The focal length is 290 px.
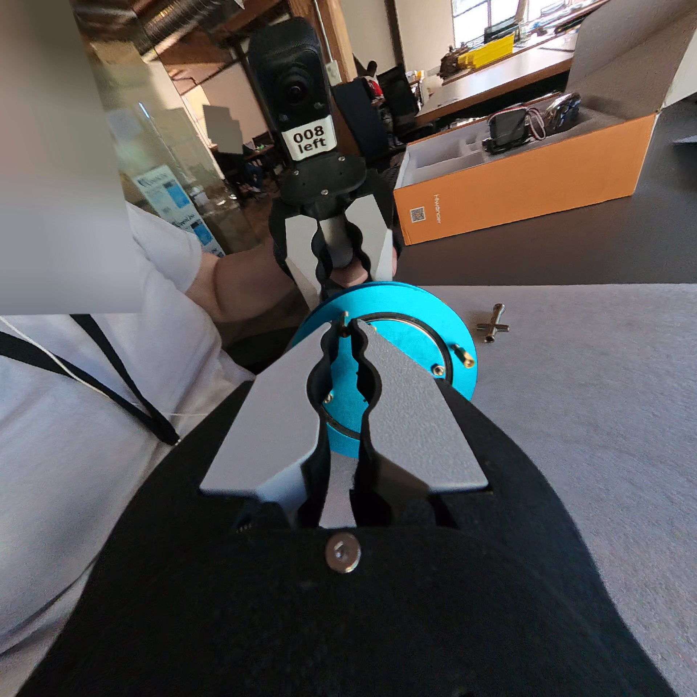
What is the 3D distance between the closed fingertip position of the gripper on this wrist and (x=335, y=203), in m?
0.129

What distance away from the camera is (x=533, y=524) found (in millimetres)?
58

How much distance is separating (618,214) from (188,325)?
51.9cm

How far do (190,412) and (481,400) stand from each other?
267 millimetres

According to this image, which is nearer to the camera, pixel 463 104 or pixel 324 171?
pixel 324 171

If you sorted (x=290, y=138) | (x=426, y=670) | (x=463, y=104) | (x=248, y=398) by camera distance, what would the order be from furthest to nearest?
(x=463, y=104) > (x=290, y=138) > (x=248, y=398) > (x=426, y=670)

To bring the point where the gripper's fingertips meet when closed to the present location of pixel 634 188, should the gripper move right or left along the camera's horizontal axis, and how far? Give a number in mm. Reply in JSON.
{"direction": "right", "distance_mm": 354}

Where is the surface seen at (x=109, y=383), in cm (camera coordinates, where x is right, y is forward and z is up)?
(-20.1, 24.6, -2.9)

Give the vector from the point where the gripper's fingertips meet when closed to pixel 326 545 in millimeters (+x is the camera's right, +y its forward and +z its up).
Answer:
(-2, -102, -48)

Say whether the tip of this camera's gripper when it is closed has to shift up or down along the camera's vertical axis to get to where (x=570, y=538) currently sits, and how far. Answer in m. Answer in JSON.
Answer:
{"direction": "down", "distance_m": 0.049}

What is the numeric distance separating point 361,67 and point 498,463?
6877 mm

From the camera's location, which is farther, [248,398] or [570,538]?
[248,398]

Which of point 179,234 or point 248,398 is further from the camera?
point 179,234

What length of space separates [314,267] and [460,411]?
0.478ft

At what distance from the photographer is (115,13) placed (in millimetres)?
2312

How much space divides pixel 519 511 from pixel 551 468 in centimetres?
14.6

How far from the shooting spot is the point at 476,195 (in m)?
0.396

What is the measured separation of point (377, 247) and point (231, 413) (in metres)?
0.151

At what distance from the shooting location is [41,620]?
19.8cm

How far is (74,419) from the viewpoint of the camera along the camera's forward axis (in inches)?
8.69

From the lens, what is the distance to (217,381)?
0.331 m

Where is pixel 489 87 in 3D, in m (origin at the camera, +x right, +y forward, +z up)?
(0.565, 1.169, 1.043)

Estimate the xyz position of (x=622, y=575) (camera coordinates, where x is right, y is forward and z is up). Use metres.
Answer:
(0.125, 0.133, -0.103)

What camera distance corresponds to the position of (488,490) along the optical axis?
64 millimetres

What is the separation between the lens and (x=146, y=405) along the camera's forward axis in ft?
0.837

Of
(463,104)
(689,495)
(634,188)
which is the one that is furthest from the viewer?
(463,104)

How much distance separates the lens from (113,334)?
0.867 feet
